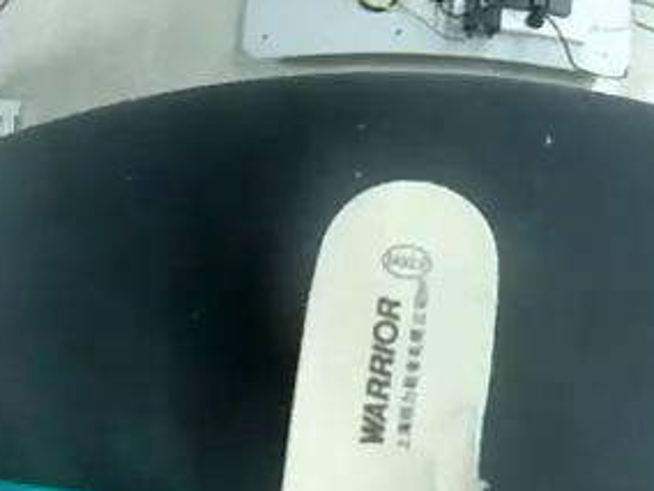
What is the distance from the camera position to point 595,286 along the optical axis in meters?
0.293

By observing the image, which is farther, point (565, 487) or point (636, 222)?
point (565, 487)

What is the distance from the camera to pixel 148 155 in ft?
1.152

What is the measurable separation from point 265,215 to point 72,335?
0.211 metres

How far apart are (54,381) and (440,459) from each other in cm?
39.3

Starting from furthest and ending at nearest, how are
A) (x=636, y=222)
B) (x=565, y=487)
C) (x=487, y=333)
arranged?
(x=565, y=487), (x=636, y=222), (x=487, y=333)

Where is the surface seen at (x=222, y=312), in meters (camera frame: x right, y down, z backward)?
(-0.077, 0.046, -0.352)

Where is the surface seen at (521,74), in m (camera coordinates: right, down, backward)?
(0.387, -0.389, -0.954)

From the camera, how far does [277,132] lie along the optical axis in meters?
0.328

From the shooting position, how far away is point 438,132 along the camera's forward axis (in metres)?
0.306

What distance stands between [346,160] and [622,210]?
0.186 m

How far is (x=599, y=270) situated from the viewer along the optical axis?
0.956 feet

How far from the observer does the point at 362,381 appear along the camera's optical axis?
0.537 feet

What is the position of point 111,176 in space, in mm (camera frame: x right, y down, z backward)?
(-171, -63, -360)

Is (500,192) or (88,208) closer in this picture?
(500,192)

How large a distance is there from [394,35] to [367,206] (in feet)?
2.831

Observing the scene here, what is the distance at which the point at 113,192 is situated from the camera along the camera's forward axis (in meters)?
0.361

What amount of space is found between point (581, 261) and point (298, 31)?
2.799 feet

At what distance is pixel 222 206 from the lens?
34.2 centimetres

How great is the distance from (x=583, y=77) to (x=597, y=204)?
0.825m

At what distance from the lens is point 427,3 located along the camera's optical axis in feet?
2.944

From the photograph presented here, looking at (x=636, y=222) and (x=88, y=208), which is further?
(x=88, y=208)

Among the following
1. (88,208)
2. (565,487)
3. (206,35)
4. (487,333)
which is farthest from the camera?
(206,35)
